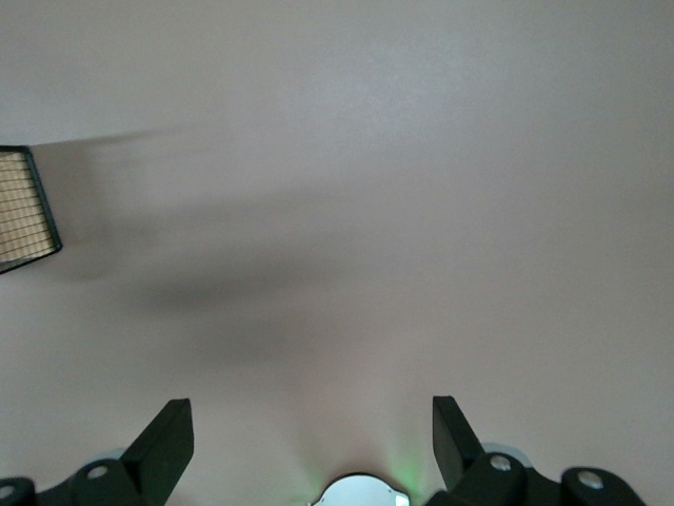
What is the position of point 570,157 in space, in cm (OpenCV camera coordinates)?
(34.2, -14.4, 59.9)

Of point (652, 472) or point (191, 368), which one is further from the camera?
point (652, 472)

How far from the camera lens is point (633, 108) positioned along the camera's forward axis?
0.581 metres

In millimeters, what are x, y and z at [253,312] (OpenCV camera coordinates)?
(-139, 93, 658)

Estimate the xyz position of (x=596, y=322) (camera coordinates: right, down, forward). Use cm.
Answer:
(42.7, 11.2, 67.2)

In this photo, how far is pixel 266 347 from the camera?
67.5 cm

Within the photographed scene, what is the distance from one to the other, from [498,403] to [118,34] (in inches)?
32.36

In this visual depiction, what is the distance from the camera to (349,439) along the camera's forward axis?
728mm

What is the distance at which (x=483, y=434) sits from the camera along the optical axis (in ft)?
2.394

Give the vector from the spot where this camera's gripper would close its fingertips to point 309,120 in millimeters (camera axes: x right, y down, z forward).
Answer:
(-33, -251, 417)

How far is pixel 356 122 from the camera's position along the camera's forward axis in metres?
0.583

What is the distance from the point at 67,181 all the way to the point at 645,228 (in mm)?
881

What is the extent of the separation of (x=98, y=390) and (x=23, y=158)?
0.390 metres

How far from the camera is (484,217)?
0.622 m

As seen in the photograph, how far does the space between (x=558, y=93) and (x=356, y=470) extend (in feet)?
2.325

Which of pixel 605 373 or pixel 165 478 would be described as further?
pixel 605 373

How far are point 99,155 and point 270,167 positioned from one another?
0.248 m

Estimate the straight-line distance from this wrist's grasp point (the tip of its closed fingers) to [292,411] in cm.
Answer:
59.1

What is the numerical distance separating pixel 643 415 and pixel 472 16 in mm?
733

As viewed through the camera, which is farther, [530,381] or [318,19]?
[530,381]

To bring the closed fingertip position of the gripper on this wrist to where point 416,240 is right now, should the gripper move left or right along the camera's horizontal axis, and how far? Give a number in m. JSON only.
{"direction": "right", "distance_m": 0.129}

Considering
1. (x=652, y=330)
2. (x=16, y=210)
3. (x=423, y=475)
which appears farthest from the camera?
(x=423, y=475)

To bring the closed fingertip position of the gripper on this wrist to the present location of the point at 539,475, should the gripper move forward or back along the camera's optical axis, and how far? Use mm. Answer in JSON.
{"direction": "back", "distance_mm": 60}

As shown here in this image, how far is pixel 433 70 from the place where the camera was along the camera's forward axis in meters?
0.565

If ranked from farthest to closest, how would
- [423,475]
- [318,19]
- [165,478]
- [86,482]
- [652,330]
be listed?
[423,475], [652,330], [318,19], [165,478], [86,482]

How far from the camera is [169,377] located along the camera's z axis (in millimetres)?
688

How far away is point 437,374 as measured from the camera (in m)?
0.695
